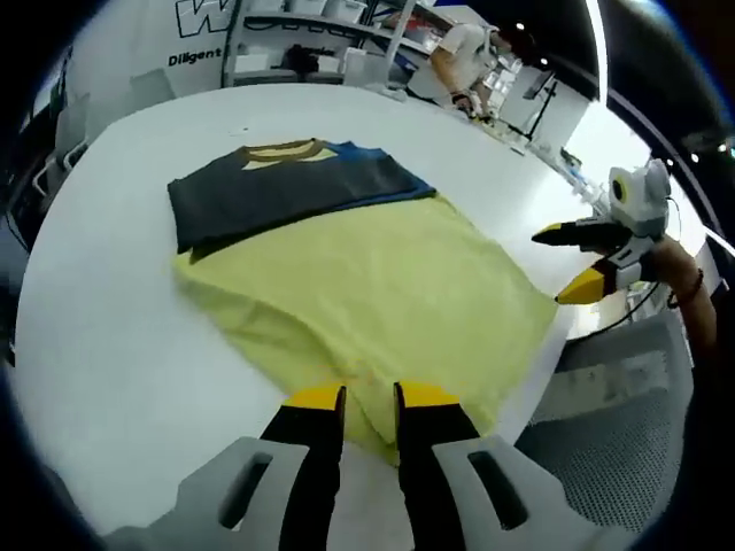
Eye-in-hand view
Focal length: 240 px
Given the surface at (346, 374) and the yellow garment @ (379, 276), the farther one from the lens is the yellow garment @ (379, 276).
Between the surface at (353, 325) and the surface at (285, 168), the one lying at greater depth is the surface at (285, 168).
The Euclidean distance from the surface at (353, 325) to the yellow garment @ (379, 276) measures 6 cm.
From the lens, the surface at (272, 220) is about 21 cm away.
Along the camera's viewing axis, the surface at (459, 362) is 18 cm out.
Between the surface at (520, 305) and the surface at (183, 332), the one closer to the camera is the surface at (183, 332).
A straight line from the surface at (183, 332) to the surface at (285, 168) would be 23 cm long.
